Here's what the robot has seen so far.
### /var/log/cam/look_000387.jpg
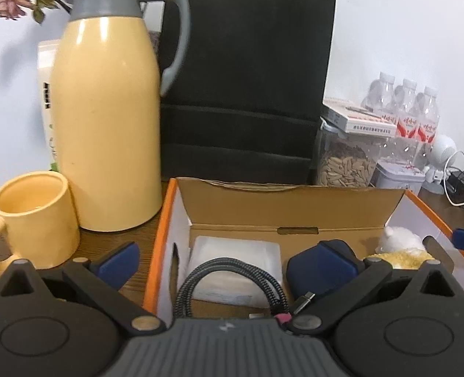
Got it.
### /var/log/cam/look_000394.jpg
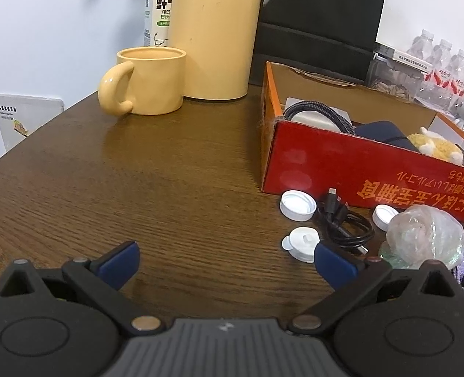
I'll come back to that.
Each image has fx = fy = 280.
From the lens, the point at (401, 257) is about 15.6 cm away.
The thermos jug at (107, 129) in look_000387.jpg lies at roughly 25.9 cm from the camera.
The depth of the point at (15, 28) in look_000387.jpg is 39.1 cm.
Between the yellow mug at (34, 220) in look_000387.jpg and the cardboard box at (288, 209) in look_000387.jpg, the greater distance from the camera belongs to the cardboard box.
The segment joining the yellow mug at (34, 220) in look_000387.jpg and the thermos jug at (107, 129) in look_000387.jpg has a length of 12.1 cm.
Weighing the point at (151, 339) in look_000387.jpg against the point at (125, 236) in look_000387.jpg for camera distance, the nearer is the point at (151, 339) in look_000387.jpg.
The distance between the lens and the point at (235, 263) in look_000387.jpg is 22.0 cm.
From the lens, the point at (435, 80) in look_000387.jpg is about 46.1 cm away.
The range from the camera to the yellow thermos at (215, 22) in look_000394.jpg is 32.8 cm.
